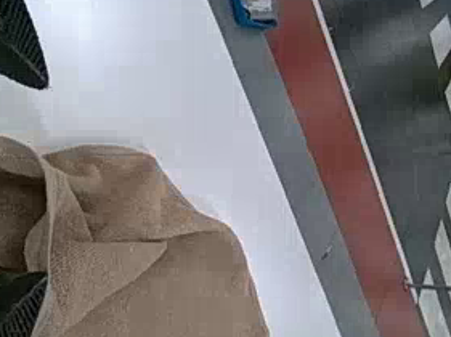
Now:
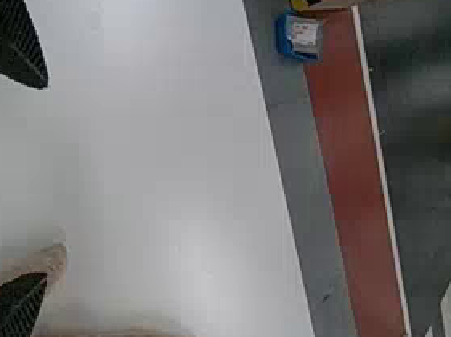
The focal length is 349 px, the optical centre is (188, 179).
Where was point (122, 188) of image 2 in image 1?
[98, 138]
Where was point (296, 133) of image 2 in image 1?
[268, 101]
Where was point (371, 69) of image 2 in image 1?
[331, 28]
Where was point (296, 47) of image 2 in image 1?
[253, 15]
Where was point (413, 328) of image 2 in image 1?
[412, 271]
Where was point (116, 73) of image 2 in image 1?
[71, 24]
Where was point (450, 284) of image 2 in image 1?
[440, 225]
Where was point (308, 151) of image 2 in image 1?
[284, 116]
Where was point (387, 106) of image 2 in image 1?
[352, 62]
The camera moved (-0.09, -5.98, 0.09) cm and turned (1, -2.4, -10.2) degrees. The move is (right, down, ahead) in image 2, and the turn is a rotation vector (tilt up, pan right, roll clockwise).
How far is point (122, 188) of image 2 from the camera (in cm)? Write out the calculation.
Match in image 1: (98, 138)
Lens distortion: small
With the camera's turn undone = (98, 138) rotated by (-1, 2.4, 10.2) degrees = (122, 131)
Shift in y = 131 - 188 = -57 px
Pixels from centre = 131 - 179 = -48 px
Depth = (focal length × move down - pixels from centre × move ahead) / shift = (349 × (-5.98) - (-48) × 0.09) / (-57) = (-2087.02 - (-4.32)) / (-57) = -2082.7 / (-57) = 36.5 cm
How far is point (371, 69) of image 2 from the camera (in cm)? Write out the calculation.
Match in image 1: (331, 28)
Lens distortion: small
With the camera's turn undone = (331, 28) rotated by (-1, 2.4, 10.2) degrees = (372, 62)
Shift in y = 62 - 69 = -7 px, too small to triangulate
Estimated depth ≈ 277.1 cm
